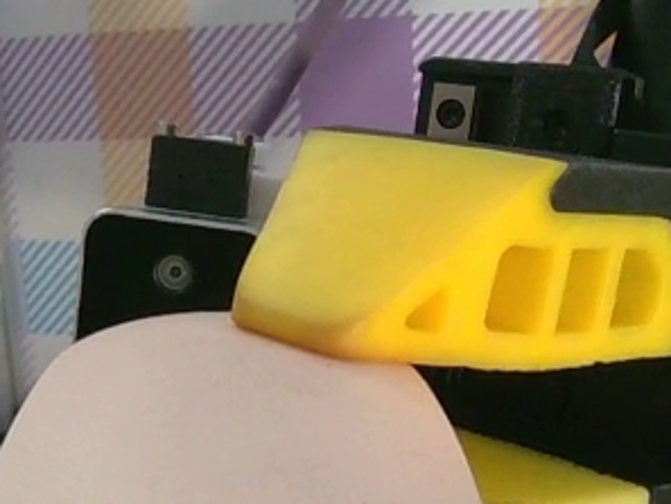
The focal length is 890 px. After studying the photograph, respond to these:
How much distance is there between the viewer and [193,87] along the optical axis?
699 mm

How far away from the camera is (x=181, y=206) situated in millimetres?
193

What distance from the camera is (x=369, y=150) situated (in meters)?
0.111

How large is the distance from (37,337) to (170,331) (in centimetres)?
74.8

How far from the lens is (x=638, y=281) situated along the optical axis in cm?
12.1

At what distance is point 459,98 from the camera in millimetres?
171

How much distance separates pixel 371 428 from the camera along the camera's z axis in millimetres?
79

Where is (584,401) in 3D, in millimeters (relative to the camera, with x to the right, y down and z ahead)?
(41, 25, 153)

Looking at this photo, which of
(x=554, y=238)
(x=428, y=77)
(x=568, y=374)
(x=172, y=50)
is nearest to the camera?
(x=554, y=238)

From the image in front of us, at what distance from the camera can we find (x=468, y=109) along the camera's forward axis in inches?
6.71

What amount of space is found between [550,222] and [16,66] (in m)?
0.708

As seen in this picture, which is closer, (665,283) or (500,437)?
(665,283)

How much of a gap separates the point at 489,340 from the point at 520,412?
60 millimetres

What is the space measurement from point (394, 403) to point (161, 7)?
0.655m

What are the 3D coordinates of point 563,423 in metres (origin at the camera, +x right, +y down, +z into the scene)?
(0.038, 0.029, 0.154)

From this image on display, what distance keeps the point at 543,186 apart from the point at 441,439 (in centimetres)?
3.6

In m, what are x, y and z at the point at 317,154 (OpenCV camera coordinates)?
(-0.002, -0.012, 0.113)

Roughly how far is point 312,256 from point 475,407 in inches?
2.91

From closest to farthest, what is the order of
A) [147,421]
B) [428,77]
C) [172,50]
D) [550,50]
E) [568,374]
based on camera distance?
[147,421], [568,374], [428,77], [550,50], [172,50]

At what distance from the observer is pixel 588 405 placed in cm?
15.2

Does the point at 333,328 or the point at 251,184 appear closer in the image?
the point at 333,328

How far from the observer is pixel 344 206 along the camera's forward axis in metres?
0.104

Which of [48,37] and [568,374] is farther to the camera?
[48,37]
